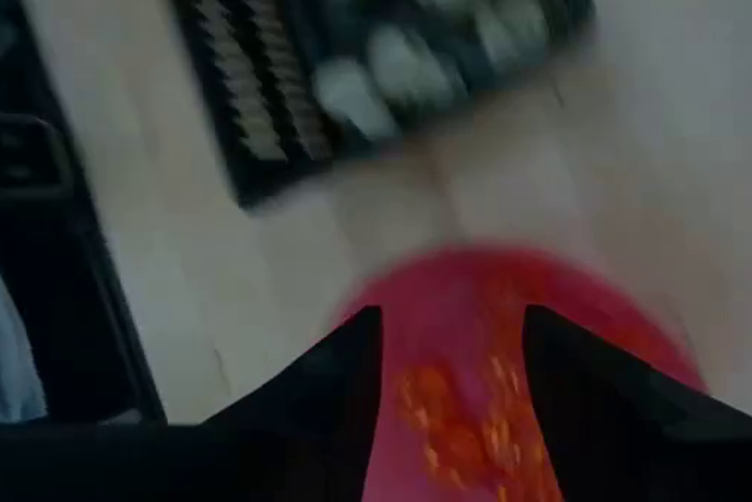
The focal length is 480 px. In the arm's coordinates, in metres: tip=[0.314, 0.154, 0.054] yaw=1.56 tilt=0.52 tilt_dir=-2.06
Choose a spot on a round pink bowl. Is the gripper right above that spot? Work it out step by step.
Round pink bowl: pixel (505, 311)
Spot straight below the gripper: (515, 277)
Error right in the picture ≈ -0.002 m
Error up in the picture ≈ -0.011 m
Picture right, in the arm's axes = (cos(yaw), sin(yaw)) = (cos(1.56), sin(1.56)) = (0.011, 1.000)
Picture up, in the arm's axes = (-sin(yaw), cos(yaw)) = (-1.000, 0.011)
Move = error right · picture right + error up · picture up = -0.002 · (0.011, 1.000) + (-0.011) · (-1.000, 0.011) = (0.011, -0.002) m
New position = tip + move = (0.314, 0.154) + (0.011, -0.002) = (0.325, 0.152) m
Length of the move = √(0.011² + (-0.002)²) = 0.011 m
Lined up (within 0.02 m)? 0.011 < 0.02, so yes
